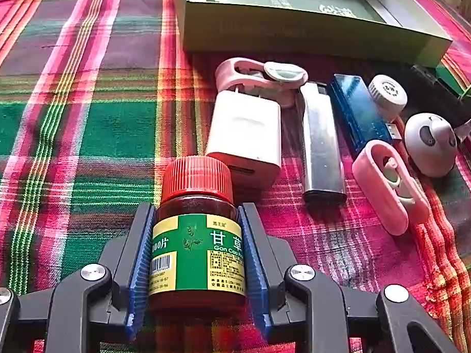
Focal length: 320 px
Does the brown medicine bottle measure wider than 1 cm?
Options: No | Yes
Yes
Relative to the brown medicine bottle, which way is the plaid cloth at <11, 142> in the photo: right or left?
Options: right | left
left
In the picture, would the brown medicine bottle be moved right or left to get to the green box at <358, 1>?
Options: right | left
right
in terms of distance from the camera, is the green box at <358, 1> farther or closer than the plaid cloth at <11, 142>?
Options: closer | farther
farther
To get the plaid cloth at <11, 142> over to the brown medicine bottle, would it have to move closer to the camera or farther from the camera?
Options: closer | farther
closer
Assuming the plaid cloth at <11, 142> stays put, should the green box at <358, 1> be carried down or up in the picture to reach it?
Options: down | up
down
